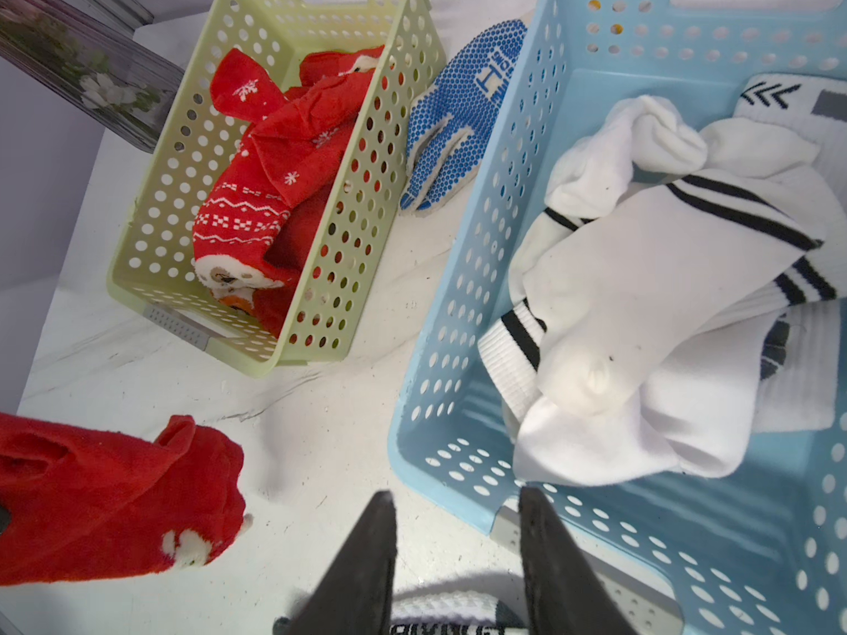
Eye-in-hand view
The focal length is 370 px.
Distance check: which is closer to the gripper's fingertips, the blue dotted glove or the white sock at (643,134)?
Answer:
The white sock.
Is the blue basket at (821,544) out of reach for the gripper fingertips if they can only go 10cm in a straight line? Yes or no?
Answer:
Yes.
